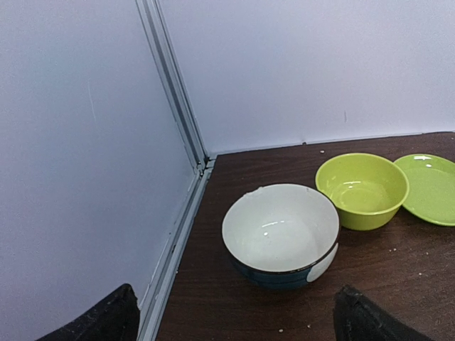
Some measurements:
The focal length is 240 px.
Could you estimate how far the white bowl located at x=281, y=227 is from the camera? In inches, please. Estimated at 10 in.
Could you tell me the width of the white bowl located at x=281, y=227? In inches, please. 4 in, roughly.
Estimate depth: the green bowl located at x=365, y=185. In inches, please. Roughly 11 in.
